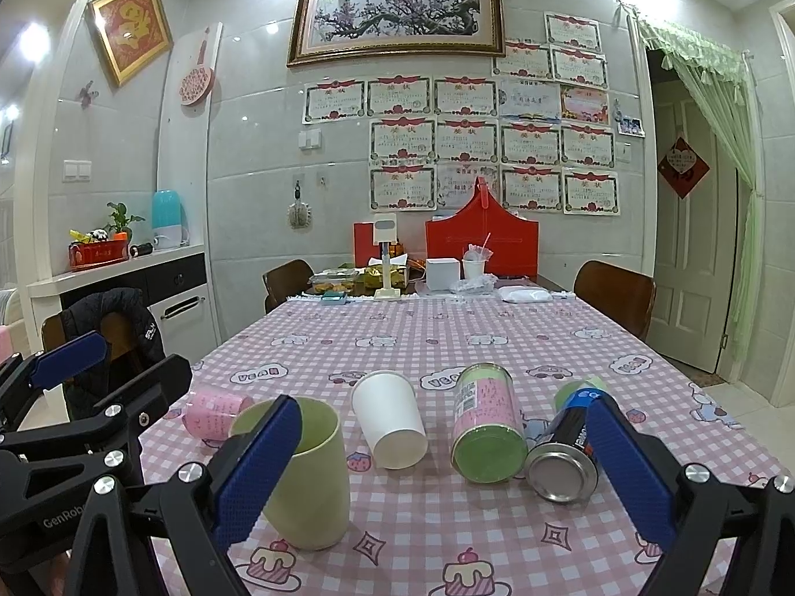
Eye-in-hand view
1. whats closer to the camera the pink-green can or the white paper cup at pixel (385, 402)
The pink-green can
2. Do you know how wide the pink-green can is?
0.060 m
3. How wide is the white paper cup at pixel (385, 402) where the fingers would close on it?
0.057 m
